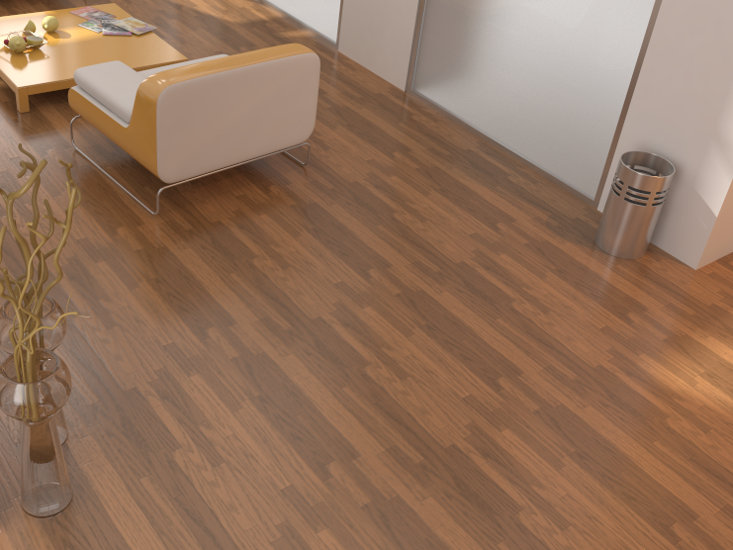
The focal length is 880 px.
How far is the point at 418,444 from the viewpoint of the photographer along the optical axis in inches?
120

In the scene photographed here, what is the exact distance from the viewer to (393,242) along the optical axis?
404 cm

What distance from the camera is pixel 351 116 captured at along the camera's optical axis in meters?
5.07

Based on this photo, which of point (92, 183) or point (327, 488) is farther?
point (92, 183)

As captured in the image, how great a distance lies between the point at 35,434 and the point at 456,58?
3.40 meters

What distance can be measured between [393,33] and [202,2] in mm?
1734

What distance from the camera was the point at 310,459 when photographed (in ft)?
9.62

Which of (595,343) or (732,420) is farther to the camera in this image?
(595,343)

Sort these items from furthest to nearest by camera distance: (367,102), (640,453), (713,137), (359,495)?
(367,102) → (713,137) → (640,453) → (359,495)

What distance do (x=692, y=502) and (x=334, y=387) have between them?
1.28 meters

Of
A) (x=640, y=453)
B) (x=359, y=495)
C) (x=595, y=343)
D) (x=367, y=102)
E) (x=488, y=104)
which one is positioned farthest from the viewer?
(x=367, y=102)

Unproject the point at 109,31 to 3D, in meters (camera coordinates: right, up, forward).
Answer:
(-1.57, 1.48, 5.27)

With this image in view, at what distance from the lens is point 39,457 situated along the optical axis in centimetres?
250

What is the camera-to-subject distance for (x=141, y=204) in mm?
4032

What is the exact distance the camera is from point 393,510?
110 inches

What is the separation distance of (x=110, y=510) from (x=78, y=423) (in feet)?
1.27

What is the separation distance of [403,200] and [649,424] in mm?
1671

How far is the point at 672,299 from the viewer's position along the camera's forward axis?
3.94 metres

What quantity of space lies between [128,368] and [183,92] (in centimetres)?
123

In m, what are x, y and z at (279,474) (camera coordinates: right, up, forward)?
(-0.28, -0.64, 2.87)

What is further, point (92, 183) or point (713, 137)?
point (92, 183)

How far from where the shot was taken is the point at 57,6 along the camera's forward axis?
5.92 m

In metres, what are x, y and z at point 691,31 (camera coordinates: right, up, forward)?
(1.42, 1.06, 3.81)
